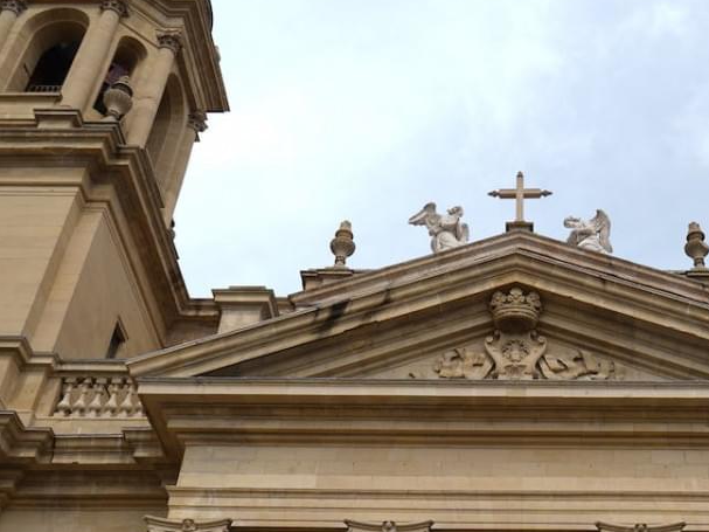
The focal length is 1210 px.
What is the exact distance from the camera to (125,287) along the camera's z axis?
22.9m

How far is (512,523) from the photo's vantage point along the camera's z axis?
15.1m

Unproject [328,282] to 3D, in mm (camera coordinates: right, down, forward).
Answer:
(-482, 322, 23623)

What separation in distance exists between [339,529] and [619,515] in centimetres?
356

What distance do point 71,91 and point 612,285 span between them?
1189 cm

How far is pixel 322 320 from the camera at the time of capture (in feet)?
56.3

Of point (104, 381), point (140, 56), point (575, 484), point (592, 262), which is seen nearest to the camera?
point (575, 484)

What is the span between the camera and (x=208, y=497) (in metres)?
15.8

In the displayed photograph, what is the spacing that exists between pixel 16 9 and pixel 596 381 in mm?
15842

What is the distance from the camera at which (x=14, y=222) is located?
21.1m

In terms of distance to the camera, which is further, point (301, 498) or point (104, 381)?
point (104, 381)

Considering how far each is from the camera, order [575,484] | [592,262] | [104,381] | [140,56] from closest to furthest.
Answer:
[575,484] < [104,381] < [592,262] < [140,56]

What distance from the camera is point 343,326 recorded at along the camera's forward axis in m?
17.1

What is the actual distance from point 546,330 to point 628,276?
207 inches

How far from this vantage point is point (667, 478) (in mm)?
15291

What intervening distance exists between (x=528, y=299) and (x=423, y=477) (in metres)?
3.24

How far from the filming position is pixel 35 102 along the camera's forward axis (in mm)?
24029

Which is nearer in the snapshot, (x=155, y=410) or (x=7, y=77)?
(x=155, y=410)

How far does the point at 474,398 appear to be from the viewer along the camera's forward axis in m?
15.9

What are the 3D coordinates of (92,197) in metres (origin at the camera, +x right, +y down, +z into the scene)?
(-4.52, -1.18, 21.89)

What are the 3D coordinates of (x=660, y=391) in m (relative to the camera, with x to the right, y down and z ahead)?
(4.00, 1.63, 15.53)

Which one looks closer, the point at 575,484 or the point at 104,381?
the point at 575,484

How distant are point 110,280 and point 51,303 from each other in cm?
210
